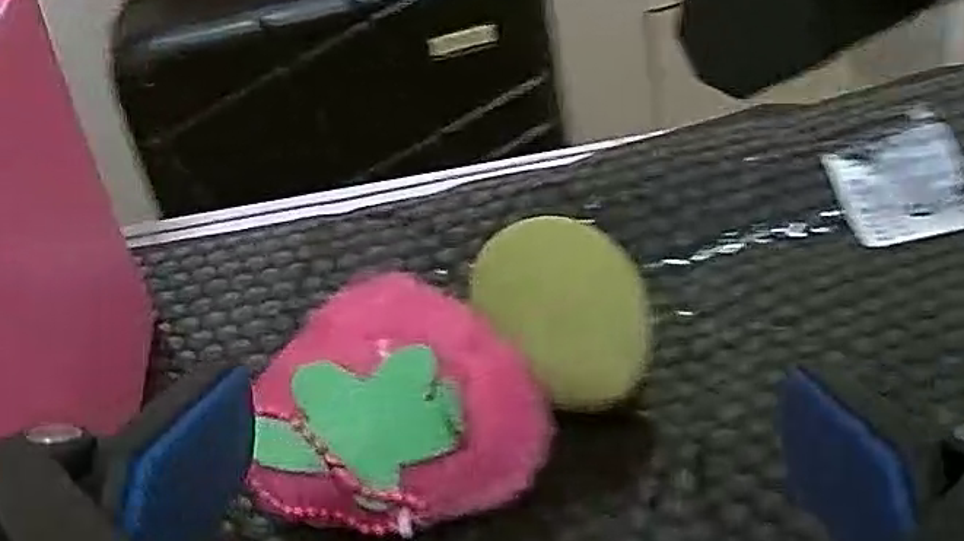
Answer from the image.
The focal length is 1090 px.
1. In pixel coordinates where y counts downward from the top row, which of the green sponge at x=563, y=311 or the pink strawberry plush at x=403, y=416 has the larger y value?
the pink strawberry plush
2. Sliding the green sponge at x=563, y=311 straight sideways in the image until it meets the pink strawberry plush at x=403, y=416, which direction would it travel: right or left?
left
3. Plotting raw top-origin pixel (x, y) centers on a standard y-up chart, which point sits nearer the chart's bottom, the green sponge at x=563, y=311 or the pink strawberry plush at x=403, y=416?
the green sponge
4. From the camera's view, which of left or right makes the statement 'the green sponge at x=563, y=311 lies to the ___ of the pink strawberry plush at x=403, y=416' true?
right
